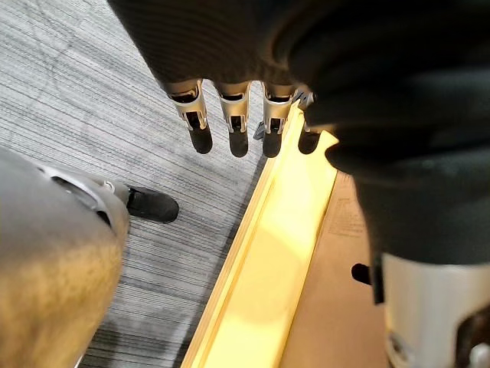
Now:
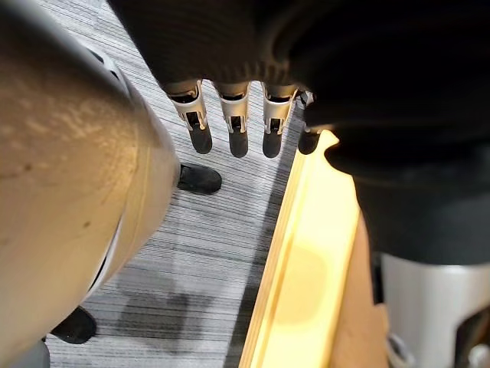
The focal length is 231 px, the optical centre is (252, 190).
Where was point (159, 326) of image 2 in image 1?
out of view
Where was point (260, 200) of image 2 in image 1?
[218, 234]
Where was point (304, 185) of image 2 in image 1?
[255, 227]
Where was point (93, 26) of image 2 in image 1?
[67, 42]
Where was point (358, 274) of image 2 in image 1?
[302, 330]
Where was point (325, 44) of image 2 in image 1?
on the gripper
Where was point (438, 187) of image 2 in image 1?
on the gripper
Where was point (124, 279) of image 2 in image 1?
hidden
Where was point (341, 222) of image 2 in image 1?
[291, 270]
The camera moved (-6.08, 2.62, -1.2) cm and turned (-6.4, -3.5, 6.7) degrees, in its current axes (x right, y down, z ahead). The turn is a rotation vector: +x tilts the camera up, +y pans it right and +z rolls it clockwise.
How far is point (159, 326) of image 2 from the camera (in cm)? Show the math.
In image 1: out of view, so can't triangulate
Depth ≈ 51.4 cm
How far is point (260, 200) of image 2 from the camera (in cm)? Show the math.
In image 1: (218, 234)
Lens distortion: small
With the camera's turn undone = (218, 234) rotated by (6.4, 3.5, -6.7) degrees = (236, 210)
Parallax in x = 236 − 260 = -24 px
Pixels from centre = 236 − 252 = -16 px
Depth = (focal length × move right − pixels from centre × move ahead) ÷ parallax = (231 × (-6.08) − (-16) × (-1.2)) ÷ (-24) = (-1404.48 − 19.2) ÷ (-24) = -1423.68 ÷ (-24) = 59.3 cm
